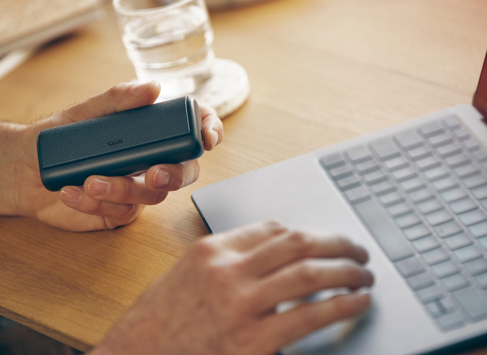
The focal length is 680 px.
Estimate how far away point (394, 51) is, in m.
0.68
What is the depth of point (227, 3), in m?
0.81
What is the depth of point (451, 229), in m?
0.46
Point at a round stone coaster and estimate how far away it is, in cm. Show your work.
Location: (222, 88)
Edge pixels: (156, 102), (248, 79)
Apparent span = sqrt((248 - 156)^2 + (102 - 79)^2) = 95 px
Real span ≈ 9.1 cm
Distance from the camera = focal length * real span / apparent span = 680 * 9.1 / 95 = 65.1 cm
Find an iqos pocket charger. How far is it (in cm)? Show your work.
Location: (120, 143)
Edge pixels: (40, 162), (201, 124)
Apparent span = sqrt((201 - 40)^2 + (162 - 124)^2) = 165 px
Real span ≈ 12.0 cm
Distance from the camera = focal length * real span / apparent span = 680 * 12.0 / 165 = 49.5 cm
